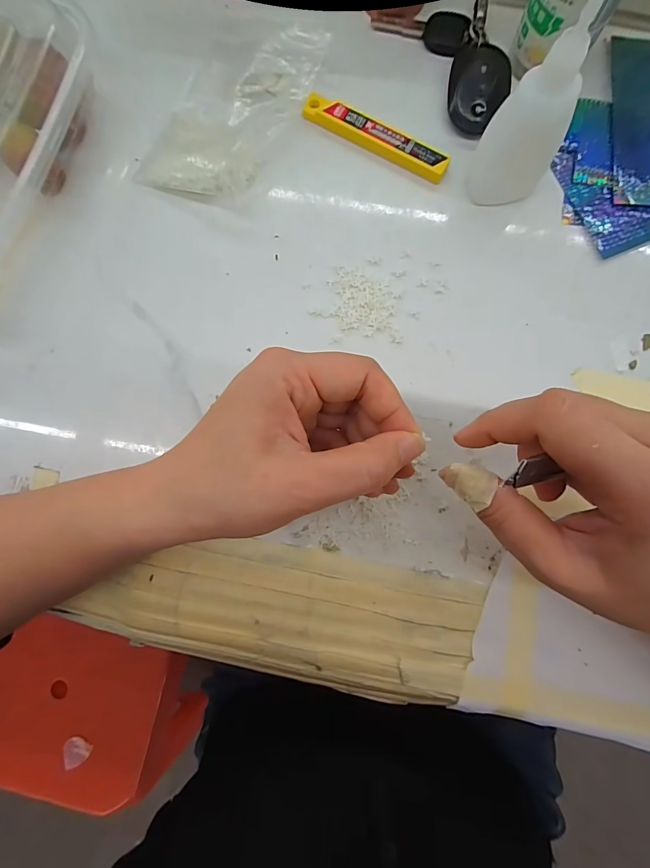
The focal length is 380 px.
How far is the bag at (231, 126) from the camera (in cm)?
24.5
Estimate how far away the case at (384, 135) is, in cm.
24.5
